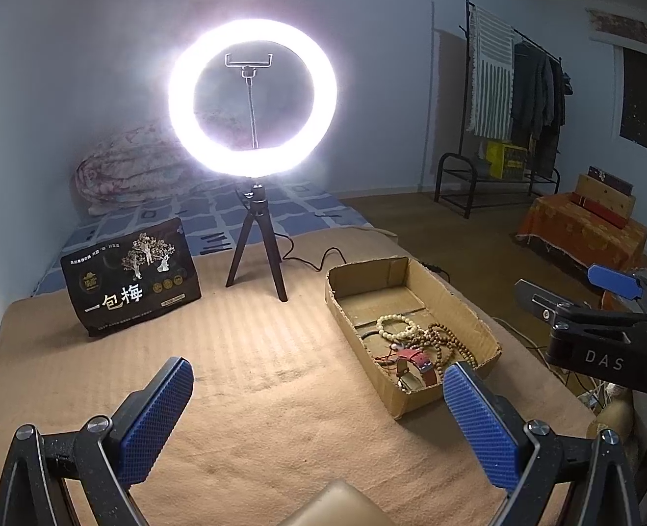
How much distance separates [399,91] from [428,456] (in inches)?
83.87

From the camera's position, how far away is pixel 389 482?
0.831 feet

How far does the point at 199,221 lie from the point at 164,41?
105.6cm

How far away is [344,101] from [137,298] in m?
1.747

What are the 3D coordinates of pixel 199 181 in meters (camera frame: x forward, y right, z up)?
(1.142, -0.506, 0.341)

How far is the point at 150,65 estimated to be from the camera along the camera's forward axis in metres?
1.068

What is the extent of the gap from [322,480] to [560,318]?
10.71 inches

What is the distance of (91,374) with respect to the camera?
34.2cm

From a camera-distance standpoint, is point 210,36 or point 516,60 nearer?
point 210,36

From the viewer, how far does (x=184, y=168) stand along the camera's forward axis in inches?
42.93

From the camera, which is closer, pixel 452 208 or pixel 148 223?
pixel 148 223

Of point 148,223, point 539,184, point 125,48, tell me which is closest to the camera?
point 148,223

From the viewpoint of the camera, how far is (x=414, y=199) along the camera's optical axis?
2.110 metres

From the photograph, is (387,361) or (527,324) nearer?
(387,361)

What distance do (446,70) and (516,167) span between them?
3.008 feet

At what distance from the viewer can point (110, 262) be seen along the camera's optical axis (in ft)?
1.352

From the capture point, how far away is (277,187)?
1189 millimetres

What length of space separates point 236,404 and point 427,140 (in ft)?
7.433

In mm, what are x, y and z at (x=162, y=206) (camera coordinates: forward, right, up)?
(1017, -609, 218)

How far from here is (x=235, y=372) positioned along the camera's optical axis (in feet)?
1.262

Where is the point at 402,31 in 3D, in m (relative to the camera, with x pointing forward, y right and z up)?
(1.579, 0.557, 1.597)

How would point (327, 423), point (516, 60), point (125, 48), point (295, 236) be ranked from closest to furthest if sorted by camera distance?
point (327, 423) → point (295, 236) → point (125, 48) → point (516, 60)

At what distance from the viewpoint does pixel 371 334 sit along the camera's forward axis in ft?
1.474
